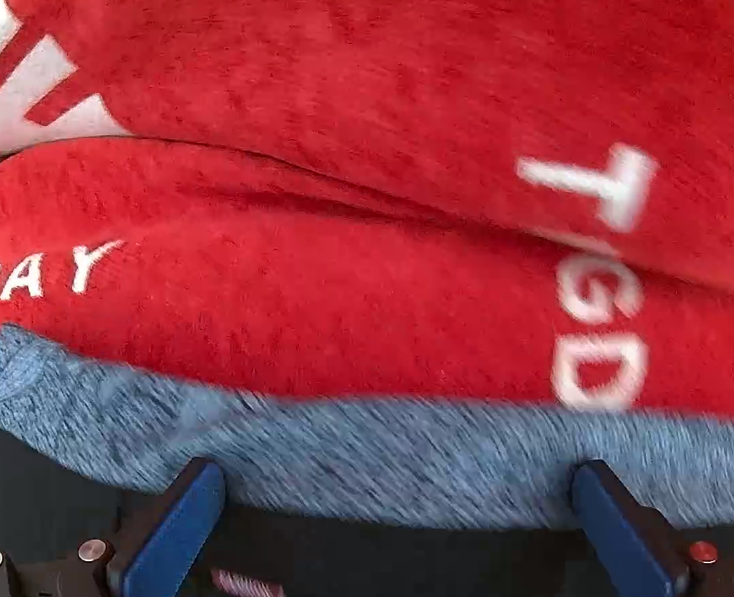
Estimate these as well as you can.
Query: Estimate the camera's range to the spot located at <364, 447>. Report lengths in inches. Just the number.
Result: 4.3
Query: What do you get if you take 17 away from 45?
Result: Taking 17 away from 45 leaves 28.
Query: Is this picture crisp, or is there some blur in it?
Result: There is some blur, most noticeably in the white letters toward the right.
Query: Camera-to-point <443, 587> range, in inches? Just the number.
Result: 3.8
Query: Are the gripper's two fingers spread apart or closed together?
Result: Spread apart
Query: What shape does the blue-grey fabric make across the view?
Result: It forms a long, gently curving band running from side to side.
